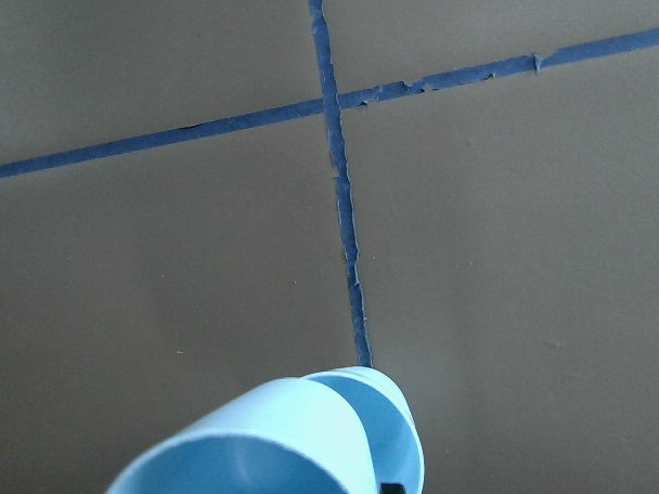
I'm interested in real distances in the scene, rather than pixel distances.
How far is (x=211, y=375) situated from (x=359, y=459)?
0.625 feet

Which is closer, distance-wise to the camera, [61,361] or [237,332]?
[237,332]

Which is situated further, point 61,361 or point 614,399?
point 61,361

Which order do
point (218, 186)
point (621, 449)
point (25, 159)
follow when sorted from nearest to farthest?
point (621, 449)
point (218, 186)
point (25, 159)

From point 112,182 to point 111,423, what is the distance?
16.4 centimetres

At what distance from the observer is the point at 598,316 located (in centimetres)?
28.2

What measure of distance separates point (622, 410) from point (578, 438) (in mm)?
29

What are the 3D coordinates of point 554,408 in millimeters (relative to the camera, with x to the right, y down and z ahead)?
(127, 92, 284)

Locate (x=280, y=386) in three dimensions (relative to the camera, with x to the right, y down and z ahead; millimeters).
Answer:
(-18, 50, 179)

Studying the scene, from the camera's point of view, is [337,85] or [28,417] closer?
[337,85]

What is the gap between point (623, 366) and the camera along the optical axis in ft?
0.912

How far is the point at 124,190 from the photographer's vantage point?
0.347m

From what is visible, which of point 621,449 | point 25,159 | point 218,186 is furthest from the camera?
point 25,159

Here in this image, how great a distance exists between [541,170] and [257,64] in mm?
192

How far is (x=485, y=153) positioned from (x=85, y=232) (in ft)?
0.894

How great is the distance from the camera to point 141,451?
33.2 cm

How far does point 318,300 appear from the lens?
31.5 centimetres

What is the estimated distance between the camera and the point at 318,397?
17.4 centimetres

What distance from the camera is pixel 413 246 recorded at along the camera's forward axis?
0.999 ft

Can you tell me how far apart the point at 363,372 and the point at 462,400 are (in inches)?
2.34

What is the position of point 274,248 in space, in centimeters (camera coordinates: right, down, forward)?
(-3.5, 0.1, 32.2)

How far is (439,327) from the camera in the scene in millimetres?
299

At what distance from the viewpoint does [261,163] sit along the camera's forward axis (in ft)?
1.075
